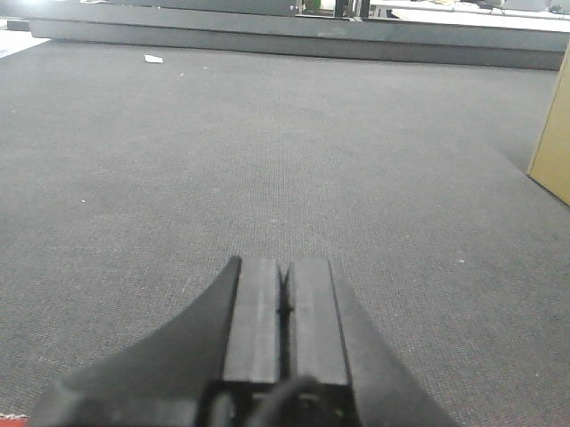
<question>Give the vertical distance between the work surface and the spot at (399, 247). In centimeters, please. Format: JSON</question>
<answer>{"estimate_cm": 0.0}</answer>
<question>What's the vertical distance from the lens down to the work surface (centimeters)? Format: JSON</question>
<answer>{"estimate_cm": 20.0}</answer>
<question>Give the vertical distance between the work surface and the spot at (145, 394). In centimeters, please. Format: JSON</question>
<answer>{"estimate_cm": 14.6}</answer>
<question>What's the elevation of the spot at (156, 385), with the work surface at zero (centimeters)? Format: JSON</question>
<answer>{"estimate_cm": 14.5}</answer>
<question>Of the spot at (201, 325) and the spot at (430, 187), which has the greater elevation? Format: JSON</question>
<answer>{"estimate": "spot at (201, 325)"}</answer>
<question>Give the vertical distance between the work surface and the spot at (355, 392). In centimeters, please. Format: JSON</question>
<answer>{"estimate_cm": 14.1}</answer>
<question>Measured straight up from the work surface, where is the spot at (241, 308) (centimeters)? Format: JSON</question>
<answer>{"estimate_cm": 13.3}</answer>
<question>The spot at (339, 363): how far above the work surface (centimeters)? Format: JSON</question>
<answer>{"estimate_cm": 13.8}</answer>
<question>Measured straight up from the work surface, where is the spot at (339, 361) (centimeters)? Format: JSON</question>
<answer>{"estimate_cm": 13.8}</answer>
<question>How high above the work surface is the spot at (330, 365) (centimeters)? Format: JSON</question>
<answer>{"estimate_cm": 13.8}</answer>
